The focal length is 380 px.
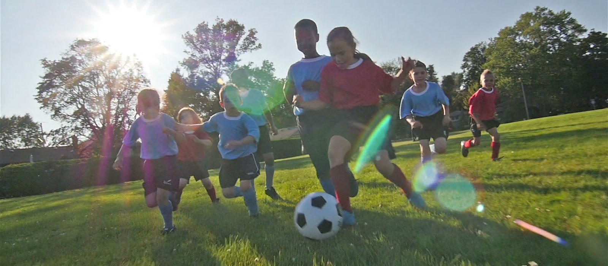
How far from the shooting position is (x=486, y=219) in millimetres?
3158

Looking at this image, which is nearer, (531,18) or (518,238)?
(518,238)

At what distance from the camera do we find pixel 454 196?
4.43 m

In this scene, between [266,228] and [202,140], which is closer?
[266,228]

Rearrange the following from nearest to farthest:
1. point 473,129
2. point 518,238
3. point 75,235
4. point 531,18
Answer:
point 518,238, point 75,235, point 473,129, point 531,18

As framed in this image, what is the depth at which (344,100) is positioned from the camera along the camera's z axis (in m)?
3.54

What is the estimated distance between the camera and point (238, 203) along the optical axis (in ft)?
20.5

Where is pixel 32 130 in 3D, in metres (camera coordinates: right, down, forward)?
(-50.43, -0.39, 71.38)

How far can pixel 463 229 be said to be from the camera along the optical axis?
2920mm

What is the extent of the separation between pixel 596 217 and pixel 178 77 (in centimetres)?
4061

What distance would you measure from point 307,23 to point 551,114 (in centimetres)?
6821

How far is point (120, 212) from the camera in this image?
6.76 m

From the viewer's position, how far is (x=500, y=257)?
2.24 metres

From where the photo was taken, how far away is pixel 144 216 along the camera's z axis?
19.2ft

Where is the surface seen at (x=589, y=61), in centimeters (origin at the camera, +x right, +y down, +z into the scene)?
(4387, -1093, 5888)

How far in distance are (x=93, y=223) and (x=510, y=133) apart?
17.7m

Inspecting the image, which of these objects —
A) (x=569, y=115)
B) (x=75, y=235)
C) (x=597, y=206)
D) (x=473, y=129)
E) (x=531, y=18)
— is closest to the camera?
(x=597, y=206)

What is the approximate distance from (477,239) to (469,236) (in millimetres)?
108

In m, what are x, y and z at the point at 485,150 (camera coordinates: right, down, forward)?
(4.80, 0.46, 10.17)

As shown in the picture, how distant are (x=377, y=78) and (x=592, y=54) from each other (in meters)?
72.8

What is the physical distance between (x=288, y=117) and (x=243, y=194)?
5371cm

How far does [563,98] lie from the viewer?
5616 cm

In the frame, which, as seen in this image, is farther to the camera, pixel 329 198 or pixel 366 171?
pixel 366 171
